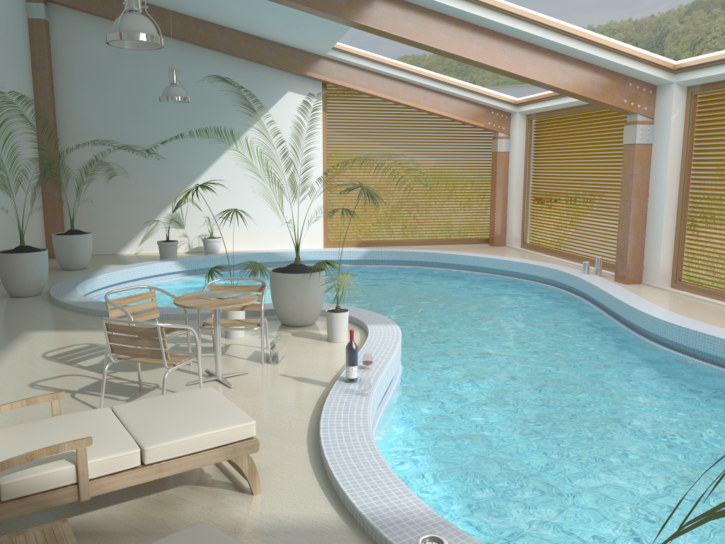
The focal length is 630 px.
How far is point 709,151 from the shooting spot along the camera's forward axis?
9218mm

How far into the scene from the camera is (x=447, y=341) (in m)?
7.64

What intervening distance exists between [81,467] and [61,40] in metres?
11.9

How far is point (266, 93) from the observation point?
1341 cm

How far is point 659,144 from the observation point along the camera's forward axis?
31.2 ft

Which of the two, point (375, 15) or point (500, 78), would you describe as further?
point (500, 78)

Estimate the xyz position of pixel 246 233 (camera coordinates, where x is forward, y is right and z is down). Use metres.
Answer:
(13.79, -2.56, -0.85)

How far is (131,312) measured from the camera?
5682 mm

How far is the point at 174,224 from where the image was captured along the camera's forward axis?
13429 mm

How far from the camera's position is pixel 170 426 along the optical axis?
11.1ft

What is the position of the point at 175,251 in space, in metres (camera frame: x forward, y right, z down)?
(12.57, -3.73, -0.40)

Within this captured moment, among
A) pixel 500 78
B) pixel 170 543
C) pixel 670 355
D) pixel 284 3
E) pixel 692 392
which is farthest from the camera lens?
pixel 500 78

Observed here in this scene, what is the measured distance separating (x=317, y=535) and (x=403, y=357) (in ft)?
12.8

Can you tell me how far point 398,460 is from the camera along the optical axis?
4524 mm

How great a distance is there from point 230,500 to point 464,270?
996 cm

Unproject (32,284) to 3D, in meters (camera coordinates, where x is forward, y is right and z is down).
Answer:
(8.86, -4.66, 0.17)

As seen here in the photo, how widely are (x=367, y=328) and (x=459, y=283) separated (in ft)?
15.7

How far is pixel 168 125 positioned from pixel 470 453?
10.7 metres

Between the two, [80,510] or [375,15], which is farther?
[375,15]

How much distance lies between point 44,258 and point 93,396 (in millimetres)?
4730

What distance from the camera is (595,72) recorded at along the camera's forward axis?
9.28 m

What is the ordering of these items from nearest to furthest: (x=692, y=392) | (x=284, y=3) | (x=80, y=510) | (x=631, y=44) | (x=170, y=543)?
(x=170, y=543), (x=80, y=510), (x=692, y=392), (x=284, y=3), (x=631, y=44)

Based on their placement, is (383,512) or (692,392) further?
(692,392)
